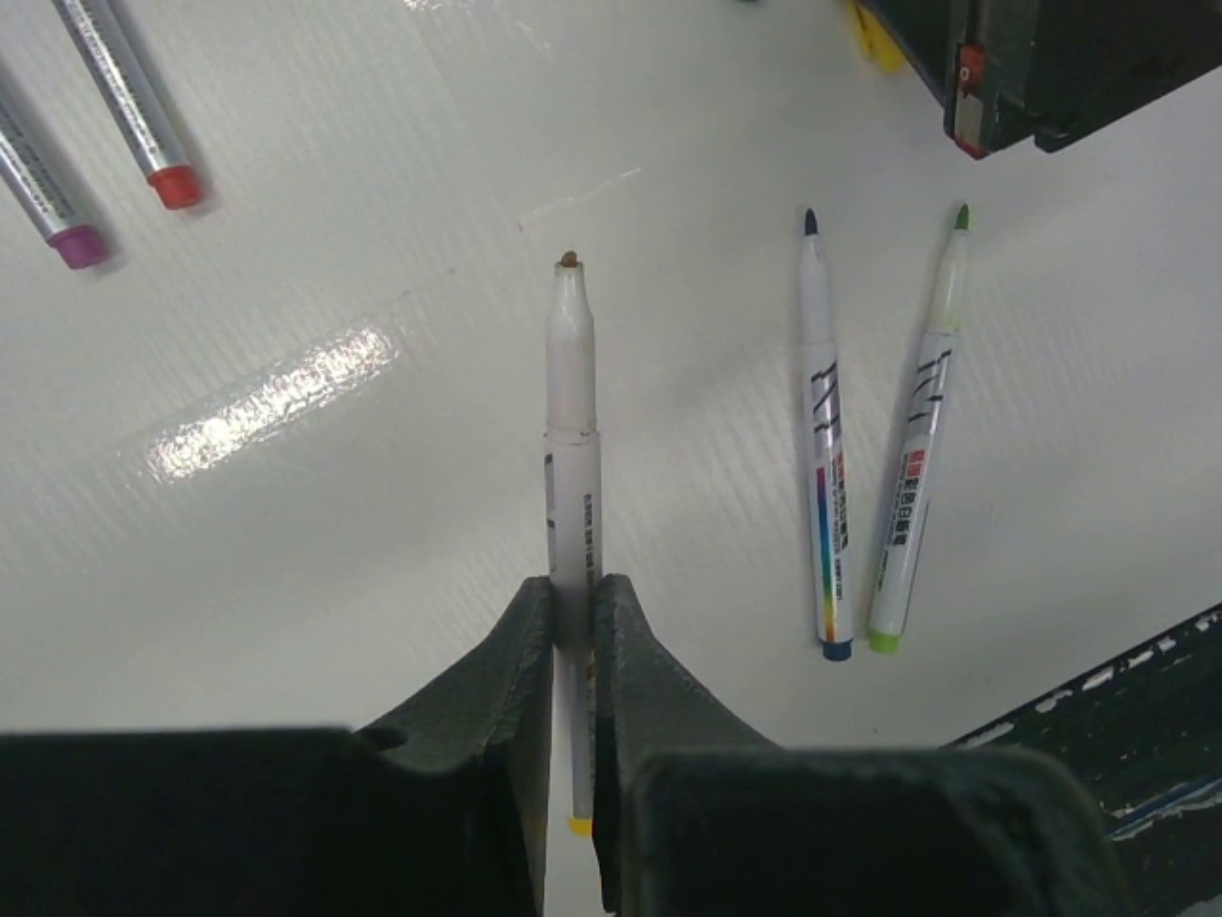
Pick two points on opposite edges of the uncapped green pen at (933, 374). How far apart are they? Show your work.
Real size ≈ 13.5 cm
Endpoints: (881, 652), (965, 205)
Size in pixels = √((965 − 881)² + (652 − 205)²) = 455 px
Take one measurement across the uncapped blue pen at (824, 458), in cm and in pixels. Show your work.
Real size ≈ 13.4 cm
Endpoints: (810, 209), (837, 659)
Size in pixels = √((837 − 810)² + (659 − 209)²) = 451 px
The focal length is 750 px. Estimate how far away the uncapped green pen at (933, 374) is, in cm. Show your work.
Depth = focal length × real size / size in pixels = 750 × 13.5 / 455 = 22.3 cm
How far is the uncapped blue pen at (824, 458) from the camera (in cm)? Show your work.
Depth = focal length × real size / size in pixels = 750 × 13.4 / 451 = 22.3 cm
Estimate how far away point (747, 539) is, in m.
0.226
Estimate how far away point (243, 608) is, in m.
0.213
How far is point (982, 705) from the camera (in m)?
0.252
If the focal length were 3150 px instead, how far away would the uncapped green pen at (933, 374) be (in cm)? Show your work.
Depth = focal length × real size / size in pixels = 3150 × 13.5 / 455 = 93.5 cm
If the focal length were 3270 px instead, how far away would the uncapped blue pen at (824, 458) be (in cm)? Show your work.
Depth = focal length × real size / size in pixels = 3270 × 13.4 / 451 = 97.2 cm
